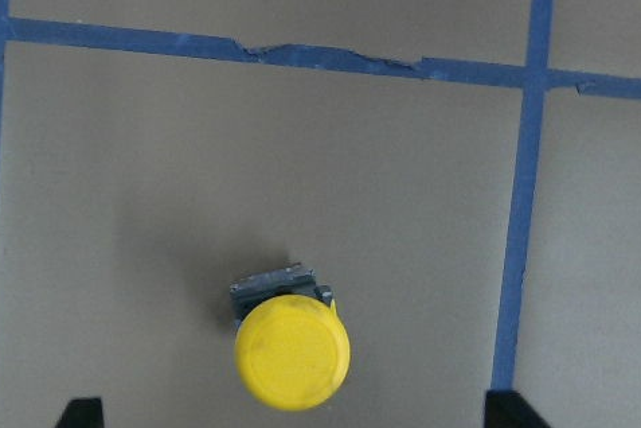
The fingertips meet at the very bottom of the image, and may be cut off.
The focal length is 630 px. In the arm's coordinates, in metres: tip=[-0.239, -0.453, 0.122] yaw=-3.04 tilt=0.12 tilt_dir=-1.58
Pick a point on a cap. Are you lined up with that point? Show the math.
Cap: at (292, 350)
Where the gripper would land: (277, 359)
Error right in the picture ≈ 0.005 m
Error up in the picture ≈ 0.002 m
Picture right, in the arm's axes = (cos(yaw), sin(yaw)) = (cos(-3.04), sin(-3.04)) = (-0.995, -0.101)
Picture up, in the arm's axes = (-sin(yaw), cos(yaw)) = (0.101, -0.995)
Move = error right × picture right + error up × picture up = 0.005 × (-0.995, -0.101) + 0.002 × (0.101, -0.995) = (-0.005, -0.002) m
Goal = tip + move = (-0.239, -0.453) + (-0.005, -0.002) = (-0.244, -0.455) m
Distance to move = √((-0.005)² + (-0.002)²) = 0.005 m
Lined up (within 0.02 m)? 0.005 < 0.02, so yes
